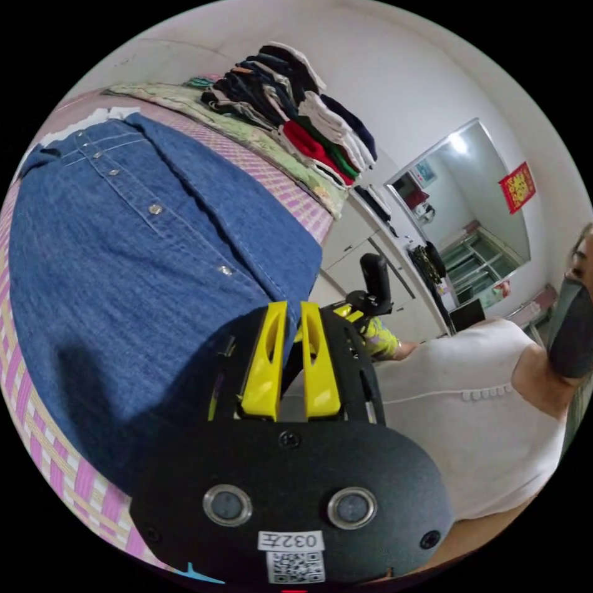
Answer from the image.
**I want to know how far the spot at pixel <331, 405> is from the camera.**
Its depth is about 0.06m.

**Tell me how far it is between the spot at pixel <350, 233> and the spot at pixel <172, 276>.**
Looks like 1.54m.

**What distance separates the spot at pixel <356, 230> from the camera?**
The camera is 1.41m from the spot at pixel <356, 230>.

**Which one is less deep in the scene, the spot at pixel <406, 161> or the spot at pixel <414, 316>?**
The nearer one is the spot at pixel <406, 161>.

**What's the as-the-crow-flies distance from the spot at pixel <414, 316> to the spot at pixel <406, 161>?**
It comes to 1.61m.

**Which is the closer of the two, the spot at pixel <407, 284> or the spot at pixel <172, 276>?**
The spot at pixel <172, 276>, by the look of it.

